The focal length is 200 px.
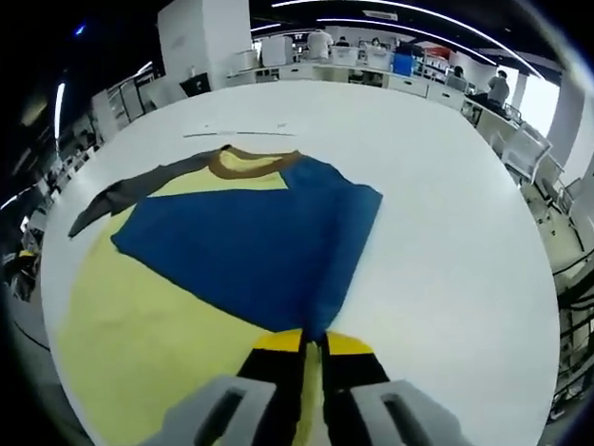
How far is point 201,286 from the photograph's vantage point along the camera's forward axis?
0.141 metres

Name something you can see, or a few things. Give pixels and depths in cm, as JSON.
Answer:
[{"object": "brown collar", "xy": [243, 164], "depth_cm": 24.9}, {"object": "blue sleeve", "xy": [250, 247], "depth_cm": 16.1}]

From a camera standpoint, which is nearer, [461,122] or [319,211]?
[319,211]

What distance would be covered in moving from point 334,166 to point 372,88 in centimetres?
62.5

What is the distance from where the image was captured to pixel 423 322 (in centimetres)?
10.9

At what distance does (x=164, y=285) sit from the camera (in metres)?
0.145

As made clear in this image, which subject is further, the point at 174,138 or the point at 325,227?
the point at 174,138

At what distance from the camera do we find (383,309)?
12.1 cm

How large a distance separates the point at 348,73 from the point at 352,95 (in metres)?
4.219

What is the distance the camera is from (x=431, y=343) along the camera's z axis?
9.7 cm

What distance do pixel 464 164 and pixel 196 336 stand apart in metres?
0.420

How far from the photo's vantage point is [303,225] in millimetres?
169

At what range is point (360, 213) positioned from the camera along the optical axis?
0.167 m

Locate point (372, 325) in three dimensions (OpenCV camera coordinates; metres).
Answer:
(0.050, 0.069, 0.115)

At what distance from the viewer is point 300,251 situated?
0.502 ft

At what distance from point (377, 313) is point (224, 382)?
10.8 cm

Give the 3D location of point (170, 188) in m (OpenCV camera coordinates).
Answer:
(-0.179, -0.051, 0.240)

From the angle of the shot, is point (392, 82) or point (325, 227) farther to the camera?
point (392, 82)
